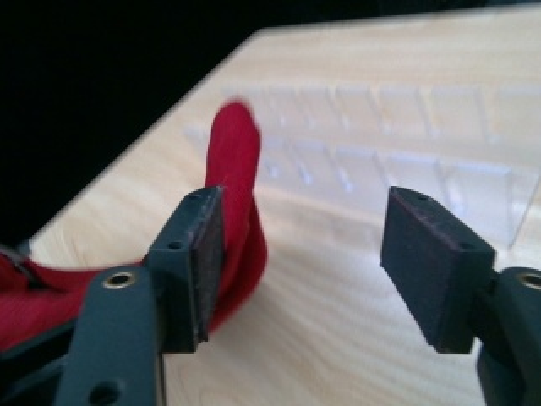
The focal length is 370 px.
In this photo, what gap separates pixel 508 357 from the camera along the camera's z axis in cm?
6.4

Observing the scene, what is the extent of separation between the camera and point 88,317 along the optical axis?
61mm

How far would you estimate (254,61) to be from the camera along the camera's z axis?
1.871 feet

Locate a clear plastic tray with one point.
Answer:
(389, 144)

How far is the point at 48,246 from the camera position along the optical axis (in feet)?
1.564

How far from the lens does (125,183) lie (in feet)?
1.618

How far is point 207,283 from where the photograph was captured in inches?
3.37

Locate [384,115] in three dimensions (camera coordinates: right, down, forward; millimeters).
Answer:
(93, -71, 298)

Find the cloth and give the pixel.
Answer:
(230, 170)

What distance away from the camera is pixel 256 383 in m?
0.235

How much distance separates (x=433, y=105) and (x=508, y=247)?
0.353 feet

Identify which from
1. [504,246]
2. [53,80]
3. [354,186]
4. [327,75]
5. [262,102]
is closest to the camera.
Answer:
[504,246]

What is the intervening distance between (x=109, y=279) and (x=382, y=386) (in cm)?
18.1

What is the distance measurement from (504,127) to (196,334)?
0.242m

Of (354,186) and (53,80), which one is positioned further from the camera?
(53,80)

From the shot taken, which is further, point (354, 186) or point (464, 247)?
point (354, 186)

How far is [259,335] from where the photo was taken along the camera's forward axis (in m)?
0.256

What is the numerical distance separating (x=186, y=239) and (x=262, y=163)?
25.3 centimetres

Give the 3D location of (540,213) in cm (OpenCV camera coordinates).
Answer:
(16.6, 0.7, 22.2)
